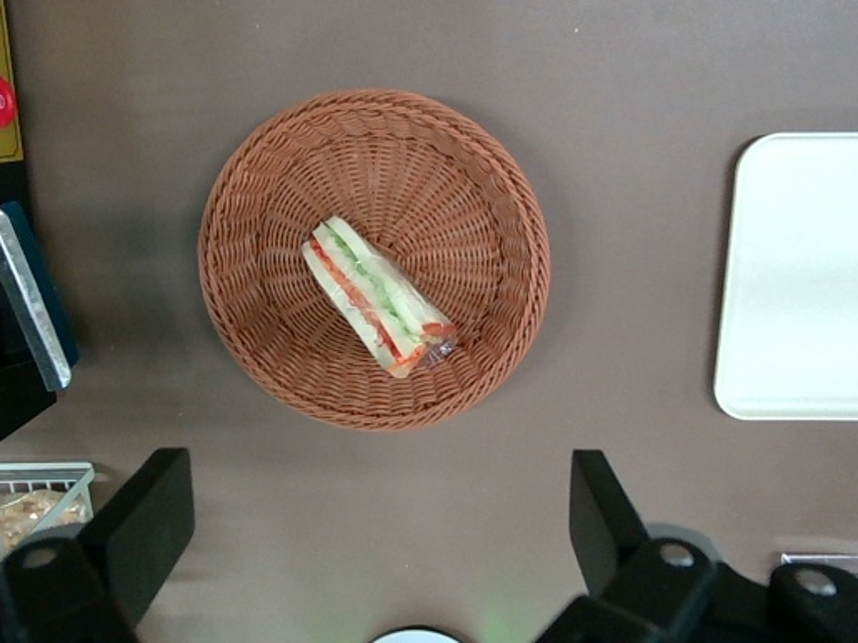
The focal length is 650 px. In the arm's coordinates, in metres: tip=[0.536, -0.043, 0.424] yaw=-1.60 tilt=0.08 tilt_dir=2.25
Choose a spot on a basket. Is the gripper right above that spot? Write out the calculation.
Basket: pixel (390, 160)
Spot straight below the gripper: (445, 210)
Gap right in the picture ≈ -0.046 m
Gap up in the picture ≈ 0.044 m
Picture right, in the arm's axes = (cos(yaw), sin(yaw)) = (cos(-1.60), sin(-1.60)) = (-0.029, -1.000)
Picture up, in the arm's axes = (-sin(yaw), cos(yaw)) = (1.000, -0.029)
Move = gap right × picture right + gap up × picture up = -0.046 × (-0.029, -1.000) + 0.044 × (1.000, -0.029) = (0.045, 0.045) m
Target = tip + move = (0.536, -0.043) + (0.045, 0.045) = (0.581, 0.002) m
Length of the move = √(0.045² + 0.045²) = 0.064 m
Lined up (within 0.02 m)? 0.064 ≥ 0.02, so no
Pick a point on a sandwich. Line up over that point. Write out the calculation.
Sandwich: pixel (399, 325)
Spot straight below the gripper: (445, 210)
Gap right in the picture ≈ -0.032 m
Gap up in the picture ≈ -0.072 m
Picture right, in the arm's axes = (cos(yaw), sin(yaw)) = (cos(-1.60), sin(-1.60)) = (-0.029, -1.000)
Picture up, in the arm's axes = (-sin(yaw), cos(yaw)) = (1.000, -0.029)
Move = gap right × picture right + gap up × picture up = -0.032 × (-0.029, -1.000) + (-0.072) × (1.000, -0.029) = (-0.071, 0.034) m
Target = tip + move = (0.536, -0.043) + (-0.071, 0.034) = (0.465, -0.009) m
Length of the move = √((-0.071)² + 0.034²) = 0.079 m
Lined up to begin with (within 0.02 m)? 0.079 ≥ 0.02, so no
